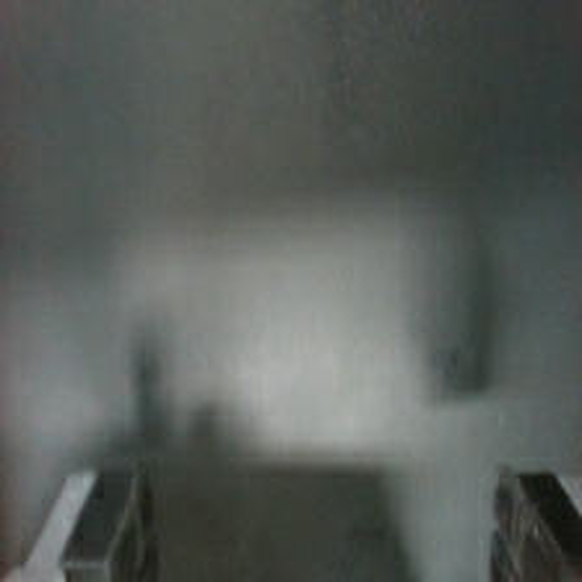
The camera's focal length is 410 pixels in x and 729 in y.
For this image, determine the depth of the spot at (549, 141). Give it in mm. Format: JSON
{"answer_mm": 84}

Give the depth of the spot at (333, 222) relative to the camera. Give it in mm. Format: JSON
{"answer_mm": 84}

Estimate the distance that separates the spot at (536, 87) and the spot at (216, 326). Give it in mm. Format: JSON
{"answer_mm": 70}

Need depth of the spot at (37, 466) from the camera. Give it in mm. Format: JSON
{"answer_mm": 91}

Estimate the distance from the camera to the spot at (292, 463). Give it in mm. Format: JSON
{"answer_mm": 95}

Report the depth value at the spot at (102, 414). Give it in mm. Format: JSON
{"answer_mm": 89}

What's the range from the camera to the spot at (536, 87)? Give it in mm. Format: JSON
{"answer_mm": 82}

How far away does the spot at (216, 326) sit from the point where this was shot? Give it in mm. Format: JSON
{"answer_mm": 87}

